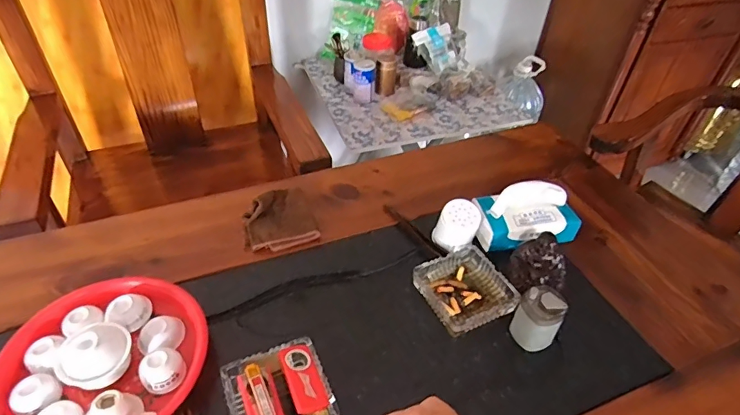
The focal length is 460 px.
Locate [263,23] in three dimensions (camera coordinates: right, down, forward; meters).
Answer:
(-0.310, -0.536, 1.329)

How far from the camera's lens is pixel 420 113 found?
4.553 feet

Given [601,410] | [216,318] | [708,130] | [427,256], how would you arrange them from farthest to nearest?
[708,130], [427,256], [216,318], [601,410]

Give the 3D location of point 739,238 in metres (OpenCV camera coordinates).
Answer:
(0.974, 0.082, 1.219)

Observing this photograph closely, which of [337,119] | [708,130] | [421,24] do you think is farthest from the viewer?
[708,130]

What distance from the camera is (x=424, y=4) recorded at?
5.247 ft

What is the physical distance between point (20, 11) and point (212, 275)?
0.968 m

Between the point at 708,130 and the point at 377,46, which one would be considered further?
the point at 708,130

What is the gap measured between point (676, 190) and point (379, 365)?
81.83 inches

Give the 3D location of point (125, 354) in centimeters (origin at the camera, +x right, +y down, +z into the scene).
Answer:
(-31.1, 18.6, 57.2)

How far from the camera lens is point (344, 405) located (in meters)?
0.588

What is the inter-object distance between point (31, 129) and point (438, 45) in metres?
1.193

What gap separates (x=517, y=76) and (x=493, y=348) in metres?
1.470

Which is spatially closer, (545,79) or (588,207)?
(588,207)

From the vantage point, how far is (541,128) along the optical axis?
1007 mm

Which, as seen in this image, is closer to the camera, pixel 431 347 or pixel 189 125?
pixel 431 347

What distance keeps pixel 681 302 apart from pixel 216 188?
1.207 meters

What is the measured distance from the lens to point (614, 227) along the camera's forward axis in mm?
806

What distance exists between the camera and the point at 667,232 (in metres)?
0.829

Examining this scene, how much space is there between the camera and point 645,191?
4.493 feet

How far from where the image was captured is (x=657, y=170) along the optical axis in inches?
83.19

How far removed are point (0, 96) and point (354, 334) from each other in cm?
137.5

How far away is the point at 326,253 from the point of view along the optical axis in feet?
2.498
